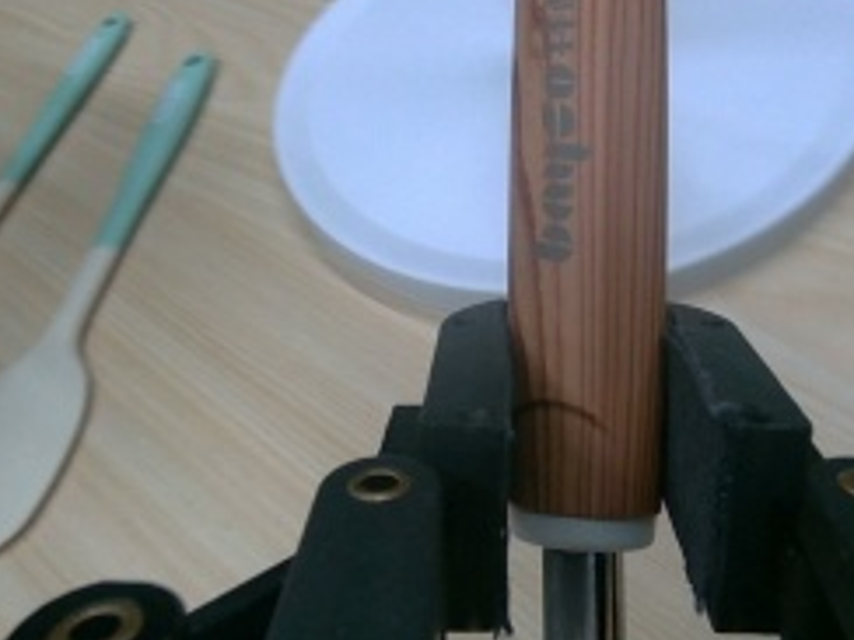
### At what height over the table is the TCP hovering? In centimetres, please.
8.1 cm

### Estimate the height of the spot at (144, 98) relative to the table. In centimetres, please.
0.0 cm

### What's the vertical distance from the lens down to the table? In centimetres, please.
17.8 cm

